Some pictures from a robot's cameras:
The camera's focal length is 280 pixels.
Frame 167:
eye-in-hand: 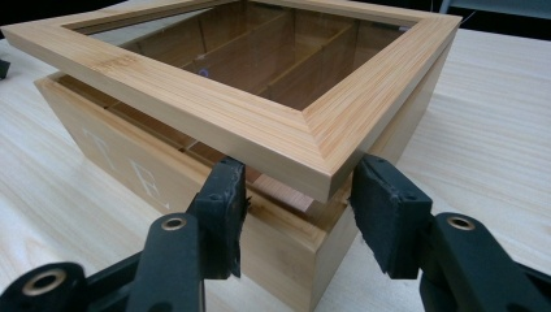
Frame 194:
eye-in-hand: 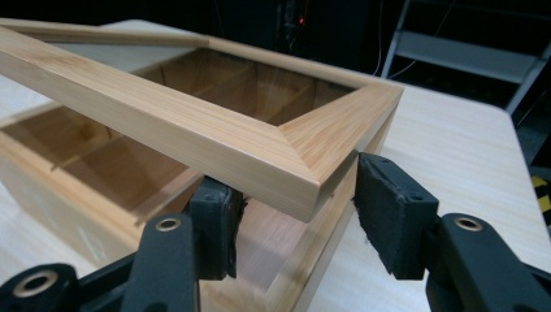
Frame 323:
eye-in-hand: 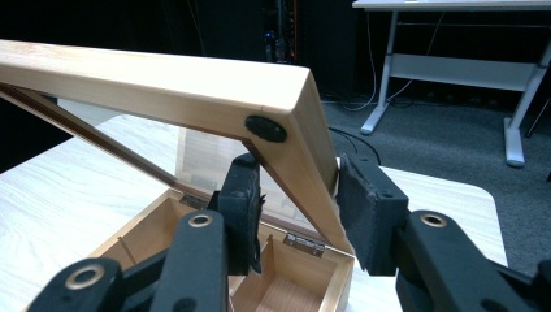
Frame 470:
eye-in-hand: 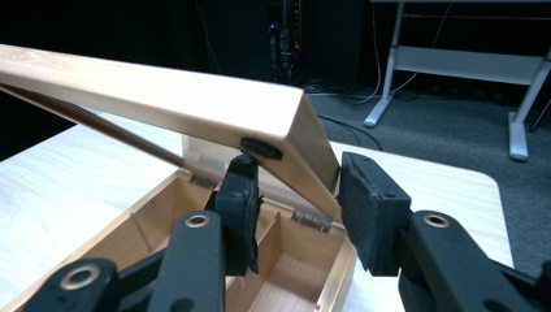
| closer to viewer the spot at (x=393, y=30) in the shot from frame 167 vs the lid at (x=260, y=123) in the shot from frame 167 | the lid at (x=260, y=123) in the shot from frame 167 |
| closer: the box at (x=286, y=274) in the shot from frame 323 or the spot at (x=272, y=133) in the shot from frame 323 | the spot at (x=272, y=133) in the shot from frame 323 |
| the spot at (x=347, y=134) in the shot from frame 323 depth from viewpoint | 181.0 centimetres |
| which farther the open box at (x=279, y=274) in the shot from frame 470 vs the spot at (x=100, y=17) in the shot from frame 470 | the spot at (x=100, y=17) in the shot from frame 470 |
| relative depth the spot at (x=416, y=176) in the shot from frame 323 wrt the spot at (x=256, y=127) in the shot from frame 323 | 38.3 centimetres |
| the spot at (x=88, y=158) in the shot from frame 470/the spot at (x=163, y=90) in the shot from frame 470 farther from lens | the spot at (x=88, y=158) in the shot from frame 470 |
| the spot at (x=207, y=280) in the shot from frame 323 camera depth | 5.1 centimetres |
